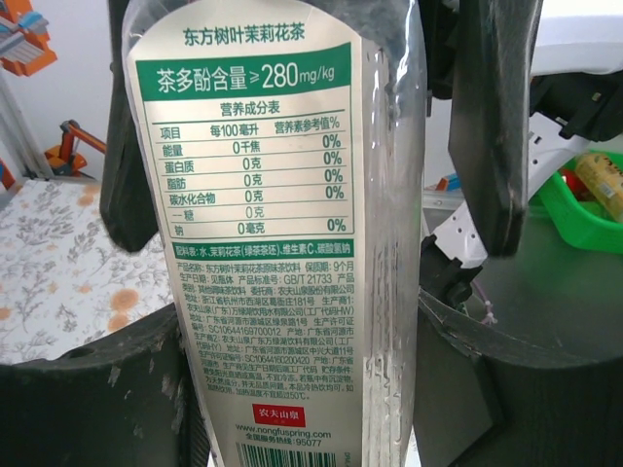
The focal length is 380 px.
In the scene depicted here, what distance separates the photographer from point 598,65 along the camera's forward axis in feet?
1.05

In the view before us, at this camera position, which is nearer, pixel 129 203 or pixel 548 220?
pixel 129 203

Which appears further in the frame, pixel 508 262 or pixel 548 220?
pixel 548 220

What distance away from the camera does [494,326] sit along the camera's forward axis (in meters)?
0.61

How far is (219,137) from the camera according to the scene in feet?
0.22

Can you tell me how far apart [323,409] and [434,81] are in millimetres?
122

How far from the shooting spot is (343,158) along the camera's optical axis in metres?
0.07

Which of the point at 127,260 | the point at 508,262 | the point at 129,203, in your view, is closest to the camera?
the point at 129,203

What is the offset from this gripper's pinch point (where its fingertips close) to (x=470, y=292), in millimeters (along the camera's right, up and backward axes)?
(220, -60, -366)

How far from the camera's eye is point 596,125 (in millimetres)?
371

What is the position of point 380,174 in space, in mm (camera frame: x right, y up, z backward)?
(14, 11, -72)

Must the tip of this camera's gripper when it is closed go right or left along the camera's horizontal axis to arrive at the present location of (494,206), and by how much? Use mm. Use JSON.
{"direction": "right", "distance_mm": 36}

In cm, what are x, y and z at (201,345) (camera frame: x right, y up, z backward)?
(-2.4, -2.5, -8.5)

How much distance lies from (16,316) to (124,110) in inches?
23.97

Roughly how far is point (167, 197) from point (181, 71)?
2.3 cm

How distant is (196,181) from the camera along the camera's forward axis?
0.234 ft

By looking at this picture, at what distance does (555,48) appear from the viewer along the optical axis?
0.29 meters

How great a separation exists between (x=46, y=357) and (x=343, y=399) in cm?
56.7

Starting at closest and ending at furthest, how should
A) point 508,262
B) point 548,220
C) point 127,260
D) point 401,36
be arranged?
1. point 401,36
2. point 127,260
3. point 508,262
4. point 548,220

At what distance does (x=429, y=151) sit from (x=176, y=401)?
76.7 centimetres

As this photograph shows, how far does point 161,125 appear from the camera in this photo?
0.07m

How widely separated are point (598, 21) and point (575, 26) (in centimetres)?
2.0

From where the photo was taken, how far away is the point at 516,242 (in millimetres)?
73

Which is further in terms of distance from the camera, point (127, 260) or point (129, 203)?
point (127, 260)

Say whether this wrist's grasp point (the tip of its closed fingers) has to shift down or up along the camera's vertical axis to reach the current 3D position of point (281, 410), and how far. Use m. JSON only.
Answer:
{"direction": "down", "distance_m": 0.022}

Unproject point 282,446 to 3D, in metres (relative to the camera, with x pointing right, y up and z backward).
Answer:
(-0.006, -0.051, -0.092)

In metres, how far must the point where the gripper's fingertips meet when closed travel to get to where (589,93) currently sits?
0.38
